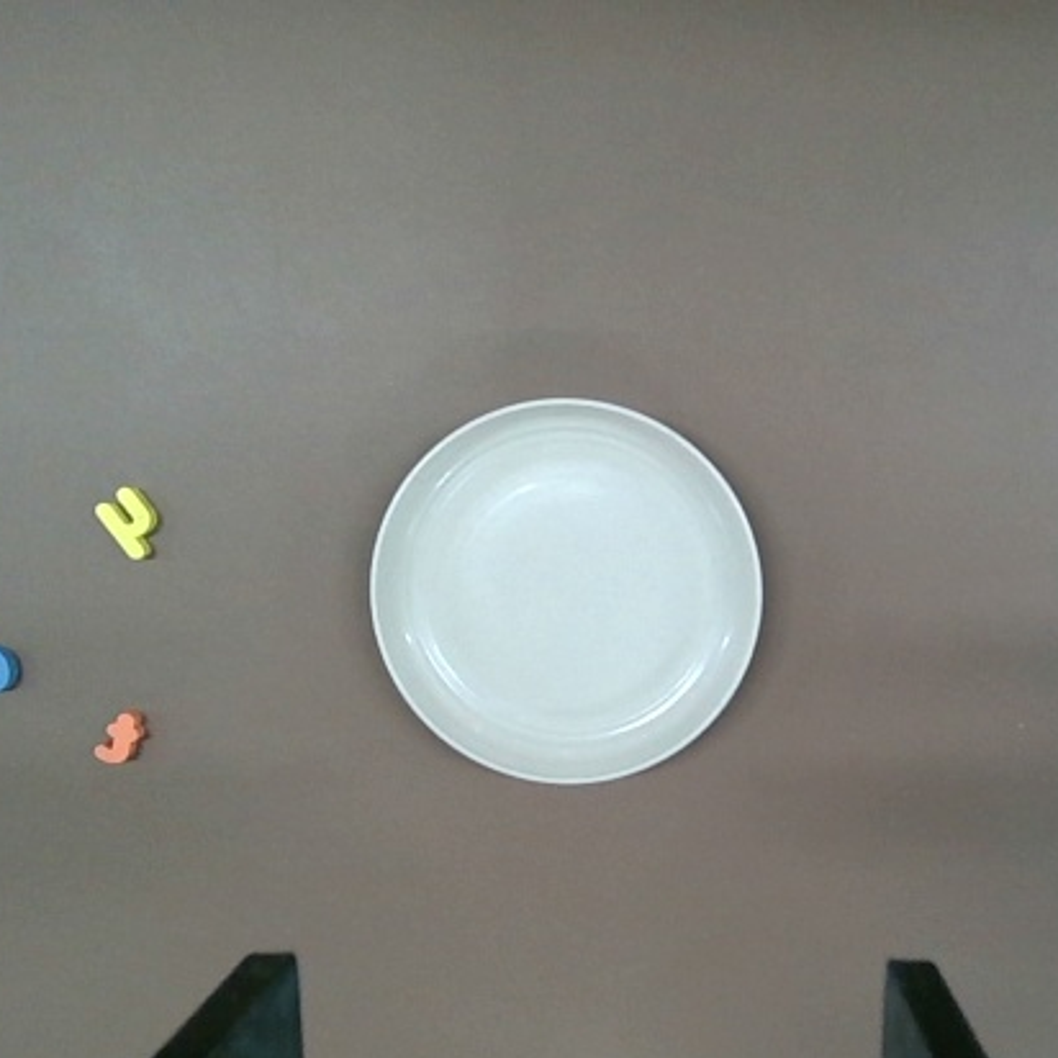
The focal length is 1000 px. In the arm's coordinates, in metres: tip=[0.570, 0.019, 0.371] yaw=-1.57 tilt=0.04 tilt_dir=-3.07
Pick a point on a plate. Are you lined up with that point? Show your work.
Plate: pixel (566, 576)
Going straight down, the gripper lands at: (637, 623)
Gap right in the image: about -0.037 m
Gap up in the image: about 0.025 m
Image right, in the arm's axes = (cos(yaw), sin(yaw)) = (cos(-1.57), sin(-1.57)) = (0.001, -1.000)
Image up, in the arm's axes = (-sin(yaw), cos(yaw)) = (1.000, 0.001)
Move = gap right * image right + gap up * image up = -0.037 * (0.001, -1.000) + 0.025 * (1.000, 0.001) = (0.025, 0.037) m
Goal = tip + move = (0.570, 0.019) + (0.025, 0.037) = (0.595, 0.056) m
Distance to move = sqrt(0.025^2 + 0.037^2) = 0.045 m
Lined up (within 0.02 m)? 0.045 >= 0.02, so no
